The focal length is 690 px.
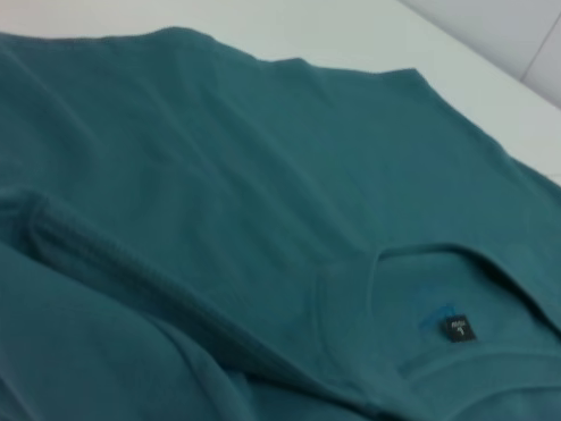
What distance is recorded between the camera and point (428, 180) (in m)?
0.520

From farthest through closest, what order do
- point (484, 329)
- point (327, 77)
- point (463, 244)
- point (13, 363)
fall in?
point (327, 77) > point (463, 244) > point (484, 329) > point (13, 363)

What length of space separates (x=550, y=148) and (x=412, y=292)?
0.398 meters

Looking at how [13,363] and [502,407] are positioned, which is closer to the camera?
[13,363]

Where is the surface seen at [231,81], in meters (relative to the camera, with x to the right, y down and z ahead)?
(-0.039, -0.101, 0.540)

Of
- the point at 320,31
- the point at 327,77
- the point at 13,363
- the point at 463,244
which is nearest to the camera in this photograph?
the point at 13,363

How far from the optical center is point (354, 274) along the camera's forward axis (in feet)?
1.247

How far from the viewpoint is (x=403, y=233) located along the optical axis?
44.0cm

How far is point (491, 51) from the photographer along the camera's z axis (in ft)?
3.069

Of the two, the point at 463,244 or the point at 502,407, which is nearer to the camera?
the point at 502,407

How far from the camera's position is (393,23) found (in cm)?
90.9

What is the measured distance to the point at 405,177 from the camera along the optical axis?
0.512 meters

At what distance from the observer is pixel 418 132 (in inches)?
23.38

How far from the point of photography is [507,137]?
0.691 meters

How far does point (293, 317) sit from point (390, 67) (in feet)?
1.562

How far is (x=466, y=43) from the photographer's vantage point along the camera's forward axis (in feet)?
3.152

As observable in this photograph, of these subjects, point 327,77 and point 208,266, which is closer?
point 208,266

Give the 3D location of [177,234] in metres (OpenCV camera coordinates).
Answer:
(-0.052, 0.012, 0.350)

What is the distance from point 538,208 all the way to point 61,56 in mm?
370

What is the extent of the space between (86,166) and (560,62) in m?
0.685

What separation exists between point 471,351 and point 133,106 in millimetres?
250

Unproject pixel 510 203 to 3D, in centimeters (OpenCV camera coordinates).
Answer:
(17.4, -0.5, 53.5)
